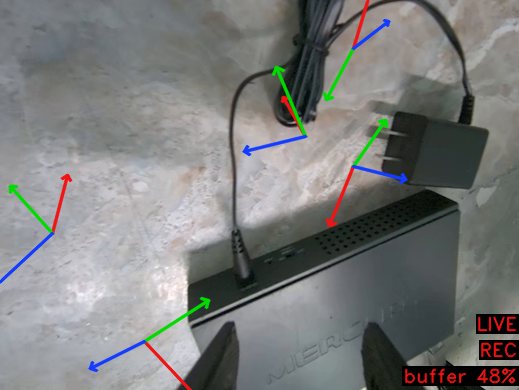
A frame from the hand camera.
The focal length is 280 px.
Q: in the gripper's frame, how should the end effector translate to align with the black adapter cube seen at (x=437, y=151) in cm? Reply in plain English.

Translate 7.6 cm to the right and 3.1 cm up.

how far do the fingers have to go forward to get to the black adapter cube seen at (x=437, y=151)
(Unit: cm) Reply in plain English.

7.6 cm along the approach axis.

